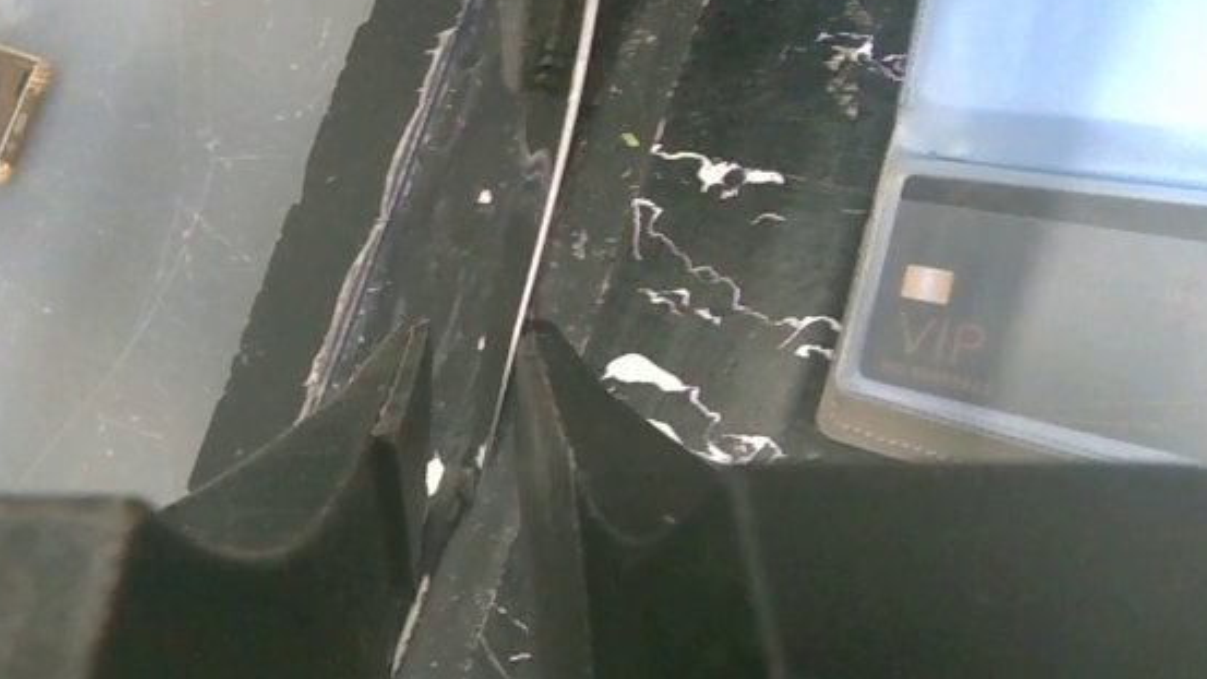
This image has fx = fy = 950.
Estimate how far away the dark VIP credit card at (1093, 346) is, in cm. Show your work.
Actual span ~ 5.3 cm
Edge pixels: (1079, 431), (1118, 197)
Apparent span = sqrt((1118 - 1079)**2 + (431 - 197)**2) = 237 px
Depth = focal length * actual span / apparent span = 950 * 5.3 / 237 = 21.2 cm
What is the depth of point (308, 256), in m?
0.38
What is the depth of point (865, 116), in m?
0.26
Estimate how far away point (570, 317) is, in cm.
30.3
